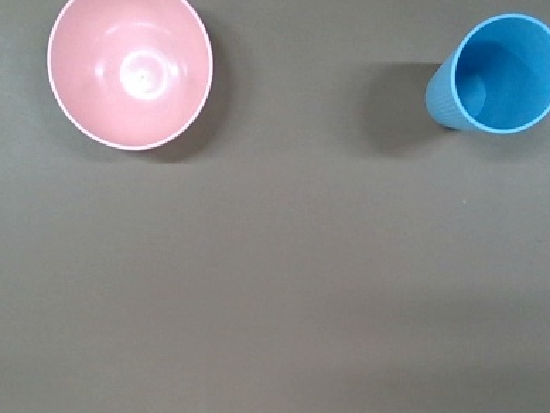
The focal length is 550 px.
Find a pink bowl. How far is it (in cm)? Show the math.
Position in the image: (130, 62)
Edges: (47, 62), (212, 62)
Apparent size = 212 − 47 = 165 px
Physical size ≈ 13.5 cm
Depth = focal length × physical size / apparent size = 550 × 13.5 / 165 = 45.0 cm
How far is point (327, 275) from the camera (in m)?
0.52
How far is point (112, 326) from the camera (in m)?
0.54
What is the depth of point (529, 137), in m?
0.50
